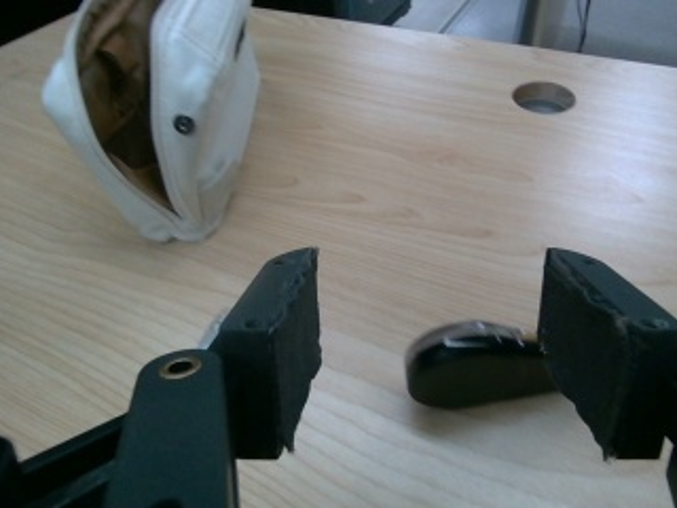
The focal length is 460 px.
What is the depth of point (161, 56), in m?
0.219
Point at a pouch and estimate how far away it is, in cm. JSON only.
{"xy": [115, 113], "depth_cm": 24.1}
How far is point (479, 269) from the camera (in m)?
0.256
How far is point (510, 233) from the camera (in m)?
0.273
